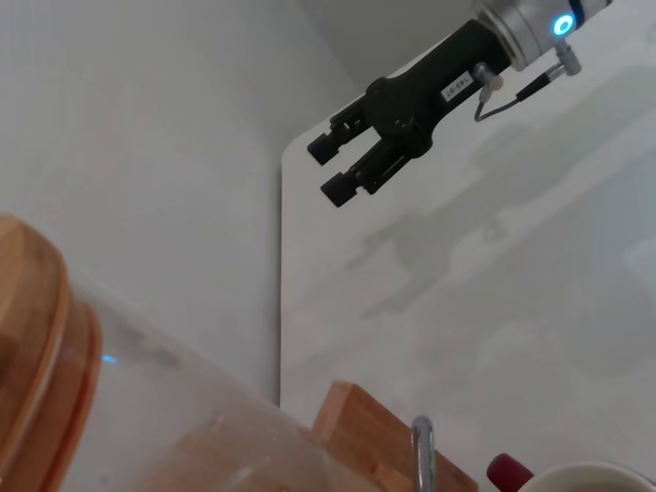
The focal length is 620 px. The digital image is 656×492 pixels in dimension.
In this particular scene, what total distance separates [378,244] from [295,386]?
5.41 inches

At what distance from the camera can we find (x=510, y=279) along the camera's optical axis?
422 millimetres

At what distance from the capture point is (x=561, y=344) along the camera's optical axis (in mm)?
373

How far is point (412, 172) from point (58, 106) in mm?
292

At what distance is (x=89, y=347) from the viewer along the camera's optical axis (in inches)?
7.58

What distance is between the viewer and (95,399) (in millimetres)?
191

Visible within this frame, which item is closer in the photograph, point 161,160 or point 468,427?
point 468,427

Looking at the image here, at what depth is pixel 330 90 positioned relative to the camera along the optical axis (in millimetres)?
932

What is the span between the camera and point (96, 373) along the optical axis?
0.192m

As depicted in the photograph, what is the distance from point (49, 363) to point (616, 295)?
317 millimetres

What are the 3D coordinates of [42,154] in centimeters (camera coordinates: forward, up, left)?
(42.9, 6.4, 19.0)

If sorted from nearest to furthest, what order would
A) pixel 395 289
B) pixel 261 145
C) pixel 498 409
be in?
1. pixel 498 409
2. pixel 395 289
3. pixel 261 145

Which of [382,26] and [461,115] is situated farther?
[382,26]

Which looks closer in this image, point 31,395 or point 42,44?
point 31,395

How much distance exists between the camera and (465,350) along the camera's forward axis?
1.357 ft

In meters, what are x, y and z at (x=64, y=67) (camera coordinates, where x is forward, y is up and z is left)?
(0.481, 0.139, 0.196)

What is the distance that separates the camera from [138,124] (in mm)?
542

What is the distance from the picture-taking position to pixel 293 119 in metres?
0.793

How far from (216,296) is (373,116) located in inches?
11.27

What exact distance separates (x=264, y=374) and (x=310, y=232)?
0.144 m

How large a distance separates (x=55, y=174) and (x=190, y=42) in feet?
0.948

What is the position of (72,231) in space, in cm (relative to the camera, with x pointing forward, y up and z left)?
(42.8, 1.2, 16.9)

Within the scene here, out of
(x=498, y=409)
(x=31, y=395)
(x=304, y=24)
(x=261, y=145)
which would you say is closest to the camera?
(x=31, y=395)
